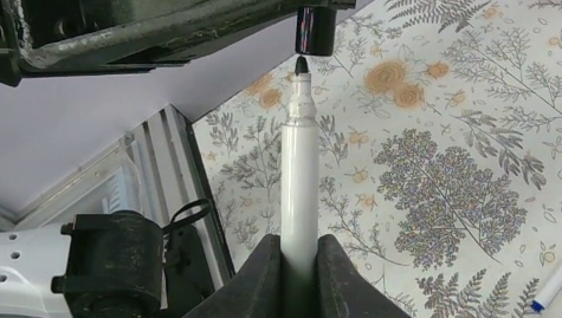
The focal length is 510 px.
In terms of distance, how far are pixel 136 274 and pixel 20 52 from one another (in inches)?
10.93

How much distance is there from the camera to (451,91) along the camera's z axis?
1.599 ft

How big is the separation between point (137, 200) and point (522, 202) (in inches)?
16.97

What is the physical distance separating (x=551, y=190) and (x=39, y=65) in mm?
375

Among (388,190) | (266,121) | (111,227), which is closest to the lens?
(111,227)

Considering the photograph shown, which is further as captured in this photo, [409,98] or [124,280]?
[409,98]

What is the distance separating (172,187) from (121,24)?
48.3 centimetres

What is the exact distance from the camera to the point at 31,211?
0.732 m

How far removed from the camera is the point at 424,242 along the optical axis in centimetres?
41.8

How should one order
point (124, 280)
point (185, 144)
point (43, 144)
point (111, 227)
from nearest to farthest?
point (124, 280) → point (111, 227) → point (185, 144) → point (43, 144)

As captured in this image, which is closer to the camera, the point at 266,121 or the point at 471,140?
the point at 471,140

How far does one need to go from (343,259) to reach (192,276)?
41.9 cm

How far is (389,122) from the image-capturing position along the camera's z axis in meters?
0.503

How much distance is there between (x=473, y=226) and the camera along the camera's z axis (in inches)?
15.91

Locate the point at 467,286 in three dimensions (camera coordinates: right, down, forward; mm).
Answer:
(143, 98, 381)

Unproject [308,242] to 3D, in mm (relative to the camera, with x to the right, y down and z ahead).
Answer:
(7, 20, 123)

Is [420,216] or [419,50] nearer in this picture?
[420,216]

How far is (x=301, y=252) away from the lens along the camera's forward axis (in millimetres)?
122

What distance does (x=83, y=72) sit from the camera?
16.1 centimetres

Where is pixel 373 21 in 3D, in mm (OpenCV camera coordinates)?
(107, -158, 593)

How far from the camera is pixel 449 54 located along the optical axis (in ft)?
1.682

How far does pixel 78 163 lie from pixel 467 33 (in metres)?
0.534

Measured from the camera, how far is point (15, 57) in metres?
0.142
